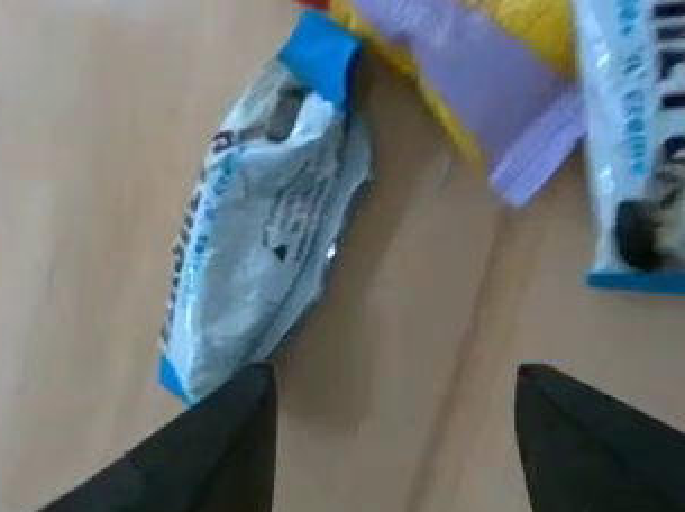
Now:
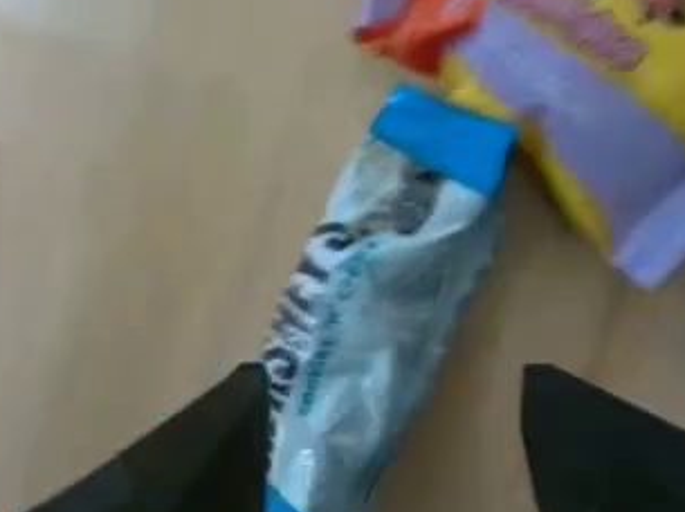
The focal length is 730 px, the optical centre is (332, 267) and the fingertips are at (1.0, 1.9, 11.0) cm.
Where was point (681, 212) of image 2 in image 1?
[549, 132]
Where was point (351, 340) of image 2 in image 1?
[224, 233]
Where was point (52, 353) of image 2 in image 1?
[35, 275]
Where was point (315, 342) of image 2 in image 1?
[195, 236]
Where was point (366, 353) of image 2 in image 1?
[239, 246]
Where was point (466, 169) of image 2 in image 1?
[327, 85]
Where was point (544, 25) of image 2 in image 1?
out of view
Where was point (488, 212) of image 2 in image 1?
[346, 123]
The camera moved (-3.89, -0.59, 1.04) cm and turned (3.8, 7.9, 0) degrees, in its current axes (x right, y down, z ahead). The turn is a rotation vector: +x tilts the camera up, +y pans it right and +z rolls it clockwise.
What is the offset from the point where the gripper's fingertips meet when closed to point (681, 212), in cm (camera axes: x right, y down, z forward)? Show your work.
In image 1: (549, 132)
Lens distortion: small
Corrected for the turn = (549, 132) rotated by (-3.8, -7.9, 0) degrees = (442, 185)
Shift in x = 442 - 681 = -239 px
Pixels from centre = 442 - 332 = 110 px
Depth = (focal length * move right - pixels from centre * move ahead) / shift = (730 * (-3.89) - 110 * 1.04) / (-239) = (-2839.7 - 114.4) / (-239) = -2954.1 / (-239) = 12.4 cm
Right of the camera = (x - centre x) * depth / focal length = (681 - 332) * 12.4 / 730 = 5.9 cm
Down from the camera = (y - centre y) * depth / focal length = (212 - 267) * 12.4 / 730 = -0.9 cm
Offset = (right, down, depth) - fingertips = (5.9, -0.9, 12.4) - (1.0, 1.9, 11.0) = (4.9, -2.8, 1.4) cm
Is that point where the fingertips would close? no
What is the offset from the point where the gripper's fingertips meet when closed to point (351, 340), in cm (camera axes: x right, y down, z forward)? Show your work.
In image 1: (224, 233)
Lens distortion: small
Corrected for the turn = (224, 233) rotated by (-3.8, -7.9, 0) degrees = (118, 281)
Shift in x = 118 - 351 = -233 px
Pixels from centre = 118 - 332 = -214 px
Depth = (focal length * move right - pixels from centre * move ahead) / shift = (730 * (-3.89) - (-214) * 1.04) / (-233) = (-2839.7 - (-222.56)) / (-233) = -2617.14 / (-233) = 11.2 cm
Right of the camera = (x - centre x) * depth / focal length = (351 - 332) * 11.2 / 730 = 0.3 cm
Down from the camera = (y - centre y) * depth / focal length = (340 - 267) * 11.2 / 730 = 1.1 cm
Offset = (right, down, depth) - fingertips = (0.3, 1.1, 11.2) - (1.0, 1.9, 11.0) = (-0.7, -0.8, 0.2) cm
Is that point where the fingertips would close? yes
